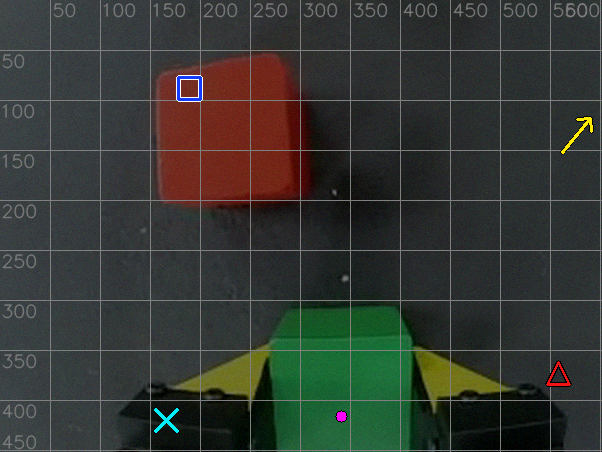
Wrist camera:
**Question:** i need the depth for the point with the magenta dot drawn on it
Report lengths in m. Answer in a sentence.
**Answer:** I'd estimate 0.088 m.

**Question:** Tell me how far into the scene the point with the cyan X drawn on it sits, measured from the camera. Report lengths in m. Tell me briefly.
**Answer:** 0.068 m or so.

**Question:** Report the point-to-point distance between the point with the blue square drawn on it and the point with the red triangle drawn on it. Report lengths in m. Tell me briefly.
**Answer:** roughly 0.121 m

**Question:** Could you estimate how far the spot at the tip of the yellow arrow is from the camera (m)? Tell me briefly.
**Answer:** Somewhere near 0.106 m.

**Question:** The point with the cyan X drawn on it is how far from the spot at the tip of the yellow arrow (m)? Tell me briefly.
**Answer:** 0.127 m or so.

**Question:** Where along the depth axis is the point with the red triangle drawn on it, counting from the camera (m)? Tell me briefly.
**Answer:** Around 0.108 m.

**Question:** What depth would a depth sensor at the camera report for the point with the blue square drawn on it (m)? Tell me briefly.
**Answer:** Looks like 0.093 m.

